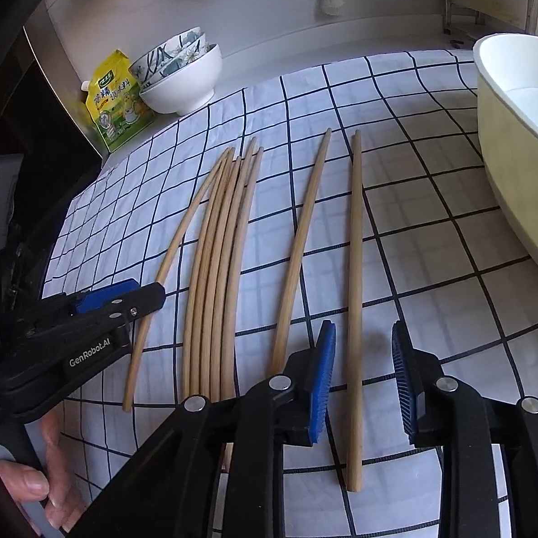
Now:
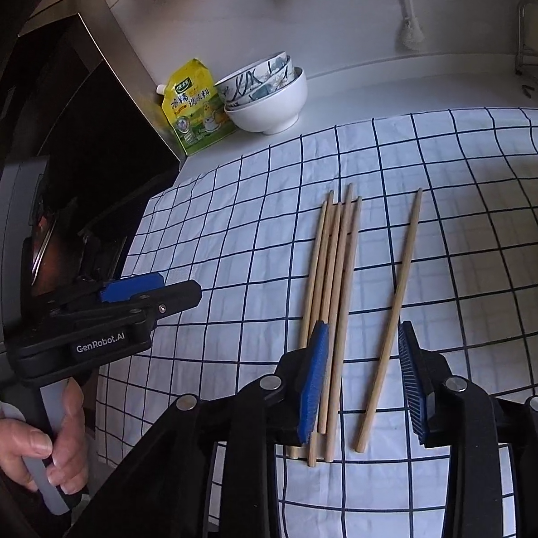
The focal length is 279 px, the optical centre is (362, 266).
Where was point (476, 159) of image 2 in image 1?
[395, 98]
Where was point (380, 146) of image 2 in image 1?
[288, 100]
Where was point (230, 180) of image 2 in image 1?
[140, 162]
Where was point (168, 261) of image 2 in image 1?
[81, 256]
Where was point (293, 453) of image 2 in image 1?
hidden
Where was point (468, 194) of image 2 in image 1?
[386, 128]
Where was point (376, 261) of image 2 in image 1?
[275, 208]
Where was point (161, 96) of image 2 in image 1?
[85, 93]
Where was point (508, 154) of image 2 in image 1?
[433, 90]
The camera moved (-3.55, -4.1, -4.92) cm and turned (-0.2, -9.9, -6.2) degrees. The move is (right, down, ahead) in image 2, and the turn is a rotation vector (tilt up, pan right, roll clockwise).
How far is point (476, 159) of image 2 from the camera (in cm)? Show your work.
Match in image 1: (395, 98)
Lens distortion: too large to triangulate
Estimated depth ≈ 27.3 cm
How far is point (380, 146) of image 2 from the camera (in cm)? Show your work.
Match in image 1: (288, 100)
Lens distortion: too large to triangulate
Estimated depth ≈ 30.7 cm
